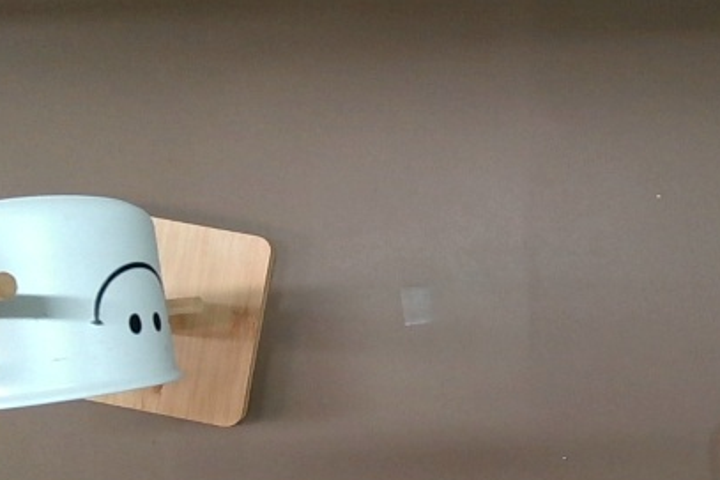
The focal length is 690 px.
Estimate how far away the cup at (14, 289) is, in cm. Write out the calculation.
True span: about 8.7 cm
Edges: (2, 201), (31, 404)
Span in pixels = sqrt((31 - 2)^2 + (404 - 201)^2) = 205 px
Distance from the camera = focal length * true span / span in pixels = 690 * 8.7 / 205 = 29.3 cm
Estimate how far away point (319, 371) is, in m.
0.57
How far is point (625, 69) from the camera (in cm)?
55.6
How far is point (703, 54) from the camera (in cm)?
55.4
